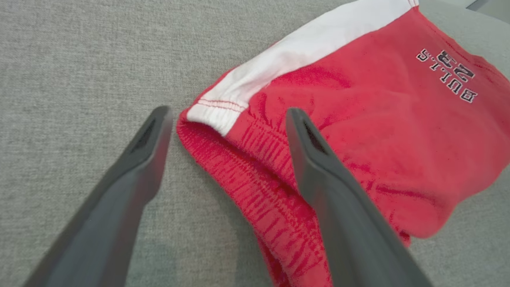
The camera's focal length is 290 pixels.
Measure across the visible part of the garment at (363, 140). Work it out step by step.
Real size ≈ 15.3 cm
Edge pixels: (293, 32), (425, 236)
Size in pixels = √((425 - 293)² + (236 - 32)²) = 243 px
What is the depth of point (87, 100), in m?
0.14
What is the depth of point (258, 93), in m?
0.17
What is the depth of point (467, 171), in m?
0.20
